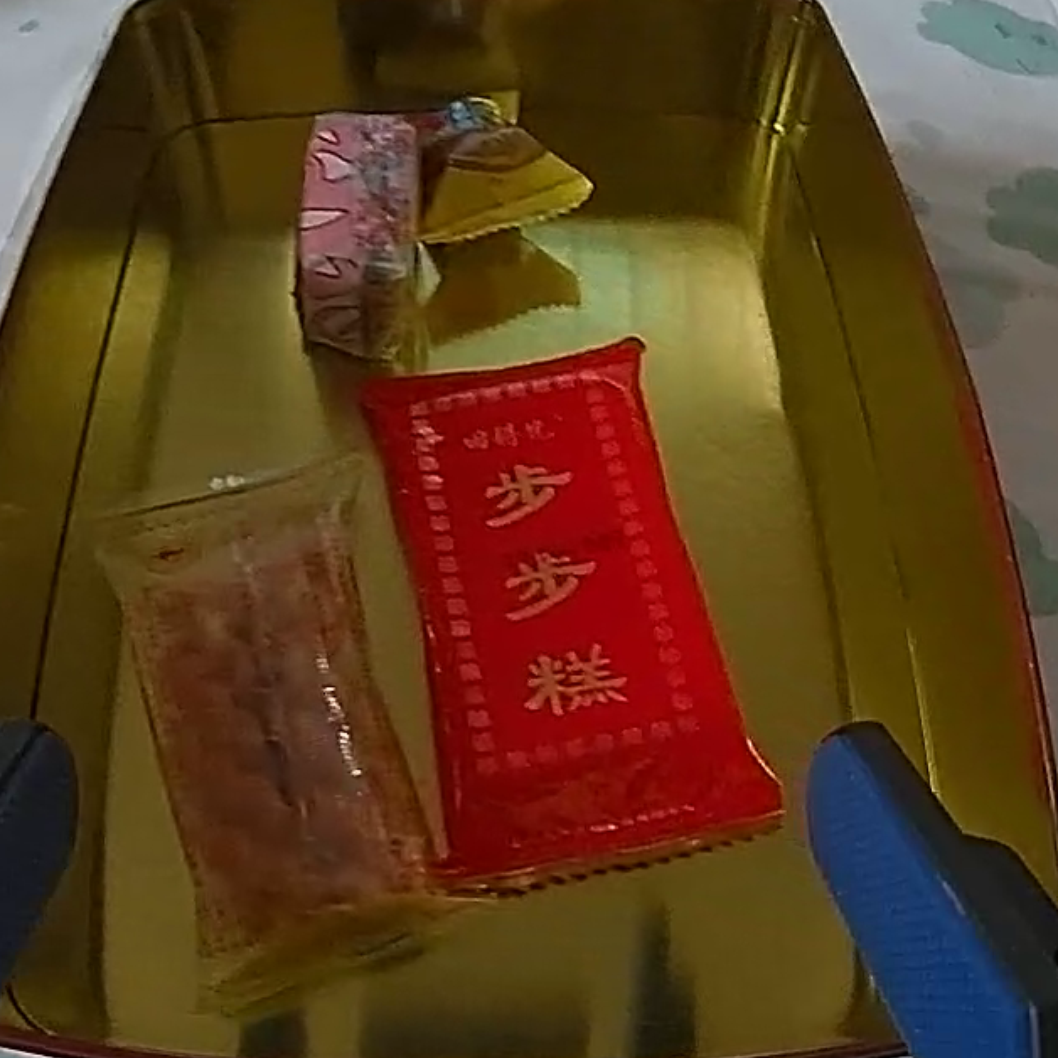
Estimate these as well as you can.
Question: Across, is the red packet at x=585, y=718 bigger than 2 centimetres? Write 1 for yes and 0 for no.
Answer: 1

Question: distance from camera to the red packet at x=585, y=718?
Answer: 18 centimetres.

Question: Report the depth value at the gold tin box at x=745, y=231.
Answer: 26 centimetres.

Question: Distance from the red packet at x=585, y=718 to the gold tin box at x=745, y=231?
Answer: 14 centimetres.

